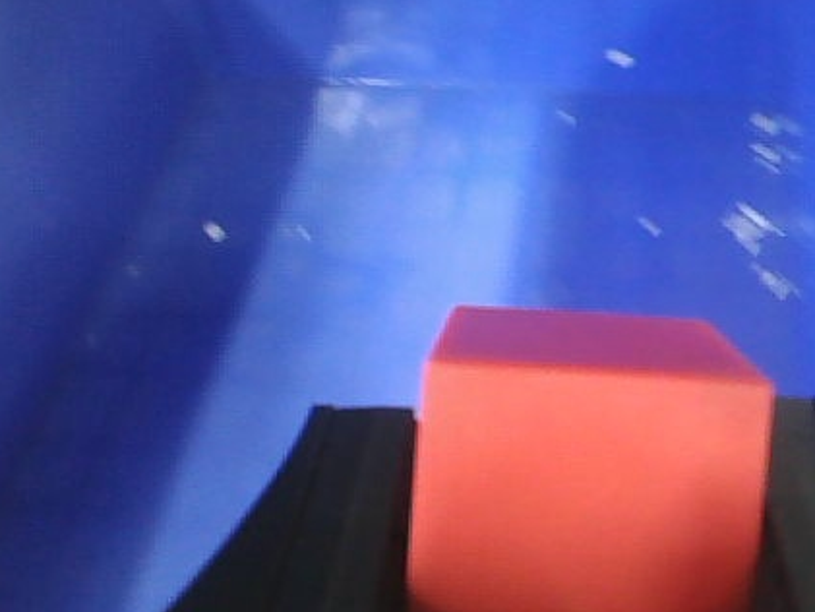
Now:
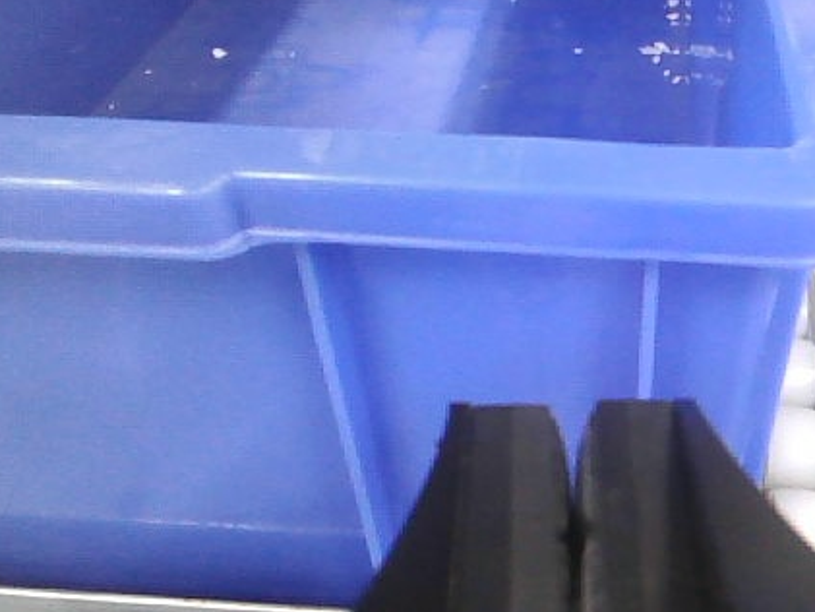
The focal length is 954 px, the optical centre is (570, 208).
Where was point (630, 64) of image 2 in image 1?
[718, 253]
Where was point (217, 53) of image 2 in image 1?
[215, 233]
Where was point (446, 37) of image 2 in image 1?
[488, 198]
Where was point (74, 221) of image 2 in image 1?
out of view
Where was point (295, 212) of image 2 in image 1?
out of view
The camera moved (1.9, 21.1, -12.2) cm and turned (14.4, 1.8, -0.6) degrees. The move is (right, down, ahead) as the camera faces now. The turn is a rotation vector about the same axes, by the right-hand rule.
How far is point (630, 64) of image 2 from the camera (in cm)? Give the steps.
In image 1: (718, 253)
Lens distortion: small
Without the rotation = (718, 253) rotated by (-14.4, -1.8, 0.6) degrees = (691, 502)
Shift in y = 502 − 64 = 438 px
Pixels from centre = 502 − 208 = 294 px
Depth = (focal length × move down − pixels from centre × move ahead) / shift = (954 × 21.1 − 294 × (-12.2)) / 438 = (20129.4 − (-3586.8)) / 438 = 23716.2 / 438 = 54.1 cm
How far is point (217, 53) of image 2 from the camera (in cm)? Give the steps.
In image 1: (215, 233)
Lens distortion: small
Without the rotation = (215, 233) rotated by (-14.4, -1.8, 0.6) degrees = (164, 478)
Shift in y = 478 − 53 = 425 px
Pixels from centre = 478 − 208 = 270 px
Depth = (focal length × move down − pixels from centre × move ahead) / shift = (954 × 21.1 − 270 × (-12.2)) / 425 = (20129.4 − (-3294)) / 425 = 23423.4 / 425 = 55.1 cm
